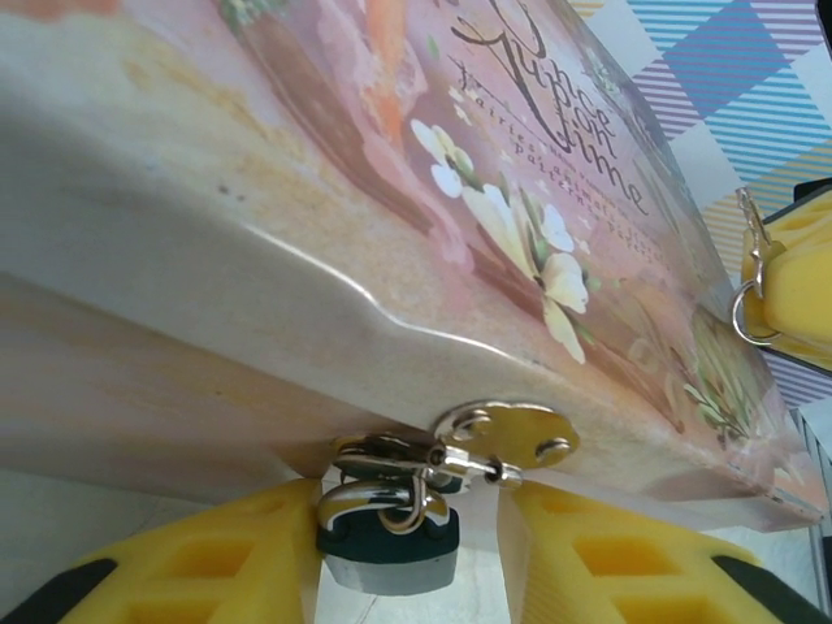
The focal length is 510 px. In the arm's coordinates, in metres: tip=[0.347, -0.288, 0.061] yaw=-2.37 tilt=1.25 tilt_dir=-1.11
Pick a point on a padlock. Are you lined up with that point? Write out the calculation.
Padlock: pixel (388, 536)
Spot straight below the gripper: (412, 506)
Gap right in the picture ≈ -0.006 m
Gap up in the picture ≈ -0.006 m
Picture right, in the arm's axes = (cos(yaw), sin(yaw)) = (cos(-2.37), sin(-2.37)) = (-0.717, -0.697)
Picture up, in the arm's axes = (-sin(yaw), cos(yaw)) = (0.697, -0.717)
Move = gap right * picture right + gap up * picture up = -0.006 * (-0.717, -0.697) + (-0.006) * (0.697, -0.717) = (0.000, 0.008) m
Goal = tip + move = (0.347, -0.288) + (0.000, 0.008) = (0.347, -0.280) m
Distance to move = sqrt(0.000^2 + 0.008^2) = 0.008 m
Lined up (within 0.02 m)? 0.008 < 0.02, so yes
